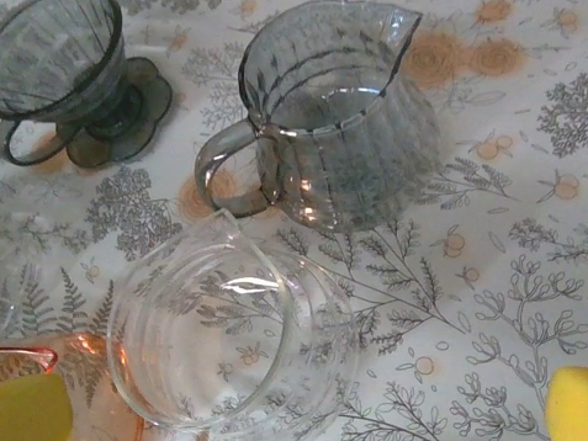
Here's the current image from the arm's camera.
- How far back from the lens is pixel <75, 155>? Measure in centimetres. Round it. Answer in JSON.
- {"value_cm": 36}
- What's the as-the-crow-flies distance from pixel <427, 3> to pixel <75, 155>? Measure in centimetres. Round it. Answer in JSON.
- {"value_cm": 28}
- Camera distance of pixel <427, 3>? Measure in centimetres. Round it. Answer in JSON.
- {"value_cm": 33}
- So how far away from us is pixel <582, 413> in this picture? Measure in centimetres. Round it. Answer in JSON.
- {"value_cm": 8}
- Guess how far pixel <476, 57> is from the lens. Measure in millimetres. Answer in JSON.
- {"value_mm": 307}
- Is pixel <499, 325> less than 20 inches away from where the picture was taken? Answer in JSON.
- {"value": true}
